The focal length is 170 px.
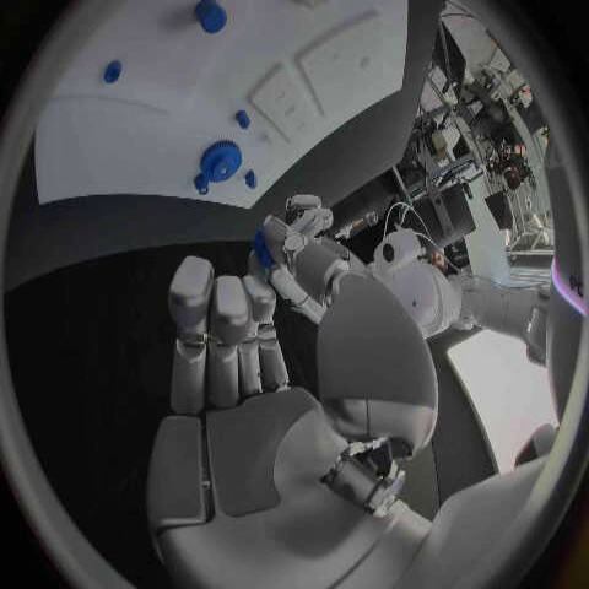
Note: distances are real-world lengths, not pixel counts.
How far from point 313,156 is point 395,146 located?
0.310m

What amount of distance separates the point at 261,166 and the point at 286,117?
94mm

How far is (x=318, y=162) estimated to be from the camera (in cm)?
33.1

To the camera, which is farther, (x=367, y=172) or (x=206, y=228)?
(x=367, y=172)

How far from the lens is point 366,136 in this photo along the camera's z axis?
0.964ft

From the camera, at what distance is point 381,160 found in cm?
42.8

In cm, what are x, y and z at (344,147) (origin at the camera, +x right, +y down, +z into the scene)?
(12.4, -26.7, 31.1)

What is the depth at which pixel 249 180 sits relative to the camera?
10.02 inches

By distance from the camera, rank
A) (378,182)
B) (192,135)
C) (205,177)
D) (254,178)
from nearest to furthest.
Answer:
1. (192,135)
2. (205,177)
3. (254,178)
4. (378,182)

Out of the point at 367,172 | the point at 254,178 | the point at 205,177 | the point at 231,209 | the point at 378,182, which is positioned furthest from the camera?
the point at 378,182

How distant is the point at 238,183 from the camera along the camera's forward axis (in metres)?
0.268

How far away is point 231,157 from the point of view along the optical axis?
18.9cm

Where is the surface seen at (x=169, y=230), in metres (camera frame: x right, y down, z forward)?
(-0.236, -0.101, 0.266)

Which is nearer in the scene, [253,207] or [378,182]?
[253,207]

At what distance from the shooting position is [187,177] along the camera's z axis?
188 millimetres

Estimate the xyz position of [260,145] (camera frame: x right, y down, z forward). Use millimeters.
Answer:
(-44, -181, 212)

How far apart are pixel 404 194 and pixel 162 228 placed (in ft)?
4.468

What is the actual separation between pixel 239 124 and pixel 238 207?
0.679 ft

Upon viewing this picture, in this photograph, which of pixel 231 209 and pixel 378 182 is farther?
pixel 378 182

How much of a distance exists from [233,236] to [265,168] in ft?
0.776

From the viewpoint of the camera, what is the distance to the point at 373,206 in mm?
1224

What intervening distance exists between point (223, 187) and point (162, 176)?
114mm

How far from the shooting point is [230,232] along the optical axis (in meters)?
0.433
